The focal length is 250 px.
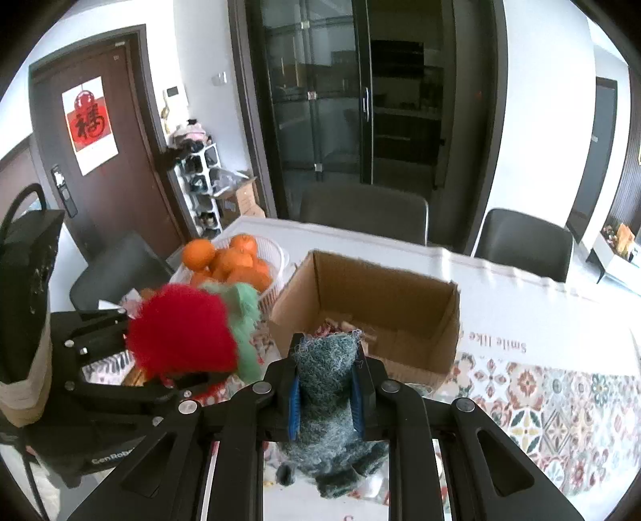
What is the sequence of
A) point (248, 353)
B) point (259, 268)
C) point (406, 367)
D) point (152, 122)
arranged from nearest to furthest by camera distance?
point (248, 353) → point (406, 367) → point (259, 268) → point (152, 122)

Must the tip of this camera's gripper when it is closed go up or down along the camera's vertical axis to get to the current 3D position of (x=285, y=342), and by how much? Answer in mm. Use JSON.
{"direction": "down", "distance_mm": 51}

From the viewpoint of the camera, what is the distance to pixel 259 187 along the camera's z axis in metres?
1.717

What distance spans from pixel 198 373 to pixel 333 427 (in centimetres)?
8.1

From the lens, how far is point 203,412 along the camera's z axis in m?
0.066

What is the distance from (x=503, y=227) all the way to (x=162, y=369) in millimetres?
772

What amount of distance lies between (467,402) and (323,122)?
1.603 metres

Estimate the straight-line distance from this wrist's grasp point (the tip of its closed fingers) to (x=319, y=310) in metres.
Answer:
0.353

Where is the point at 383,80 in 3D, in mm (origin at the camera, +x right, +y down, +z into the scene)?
(703, -2314, 2184)

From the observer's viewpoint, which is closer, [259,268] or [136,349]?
[136,349]

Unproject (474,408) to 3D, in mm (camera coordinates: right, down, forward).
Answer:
(48, 43, 60)

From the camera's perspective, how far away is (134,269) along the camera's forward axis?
0.676m

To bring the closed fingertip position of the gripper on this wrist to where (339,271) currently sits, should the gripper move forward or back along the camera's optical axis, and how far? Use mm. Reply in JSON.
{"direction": "forward", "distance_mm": 261}

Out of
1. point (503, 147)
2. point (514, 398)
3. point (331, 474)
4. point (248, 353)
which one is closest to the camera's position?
point (331, 474)

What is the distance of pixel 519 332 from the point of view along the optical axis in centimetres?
39.7

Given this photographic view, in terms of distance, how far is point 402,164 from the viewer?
2.728 m

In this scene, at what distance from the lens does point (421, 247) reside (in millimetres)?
613

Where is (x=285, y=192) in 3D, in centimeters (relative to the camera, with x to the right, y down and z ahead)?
(-29.8, -63.2, 179.5)

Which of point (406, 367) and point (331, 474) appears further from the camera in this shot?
point (406, 367)

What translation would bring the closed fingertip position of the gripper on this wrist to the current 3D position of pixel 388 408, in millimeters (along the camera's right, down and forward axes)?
(20, 7, -58)

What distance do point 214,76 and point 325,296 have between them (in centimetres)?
173.1

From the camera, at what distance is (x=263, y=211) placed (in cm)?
185.8

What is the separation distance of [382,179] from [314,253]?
237.6 cm

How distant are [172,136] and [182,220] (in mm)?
719

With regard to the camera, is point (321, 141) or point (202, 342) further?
point (321, 141)

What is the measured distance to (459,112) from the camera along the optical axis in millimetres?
1043

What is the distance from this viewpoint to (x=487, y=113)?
3.100ft
